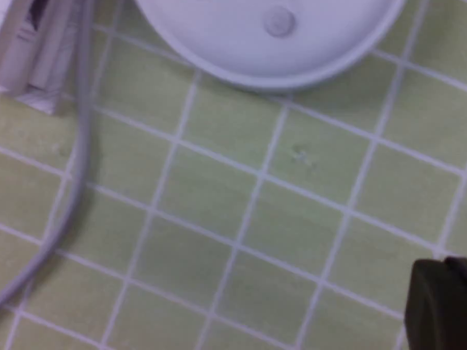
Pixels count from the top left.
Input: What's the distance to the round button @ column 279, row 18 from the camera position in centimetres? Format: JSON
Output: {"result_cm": 20.7}
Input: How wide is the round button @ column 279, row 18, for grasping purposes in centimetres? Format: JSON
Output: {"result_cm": 1.4}
